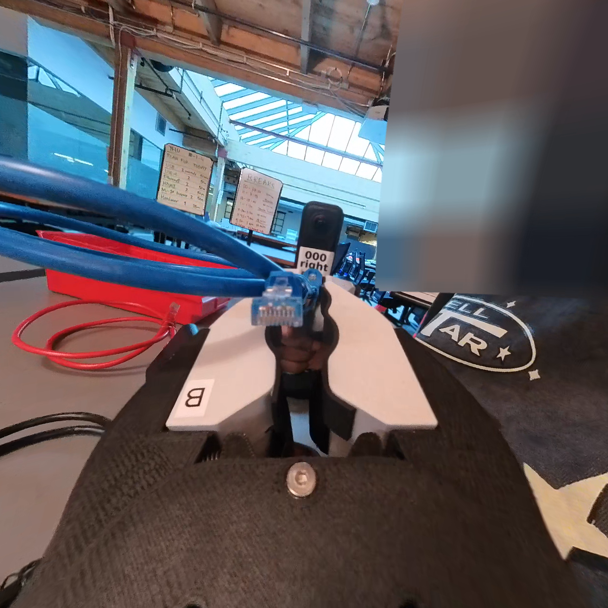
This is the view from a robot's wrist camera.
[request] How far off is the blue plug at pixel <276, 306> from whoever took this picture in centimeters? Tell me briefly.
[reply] Somewhere near 7.4 cm.
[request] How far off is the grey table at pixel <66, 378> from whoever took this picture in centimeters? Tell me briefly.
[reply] Somewhere near 25.5 cm.
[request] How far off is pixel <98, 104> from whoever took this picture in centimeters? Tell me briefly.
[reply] Somewhere near 464.3 cm.
